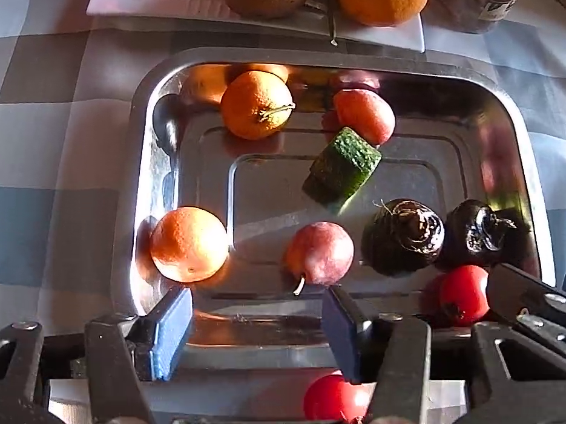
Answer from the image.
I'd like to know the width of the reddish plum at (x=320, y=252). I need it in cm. 3.5 centimeters
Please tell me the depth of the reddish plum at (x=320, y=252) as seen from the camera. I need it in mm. 229 millimeters
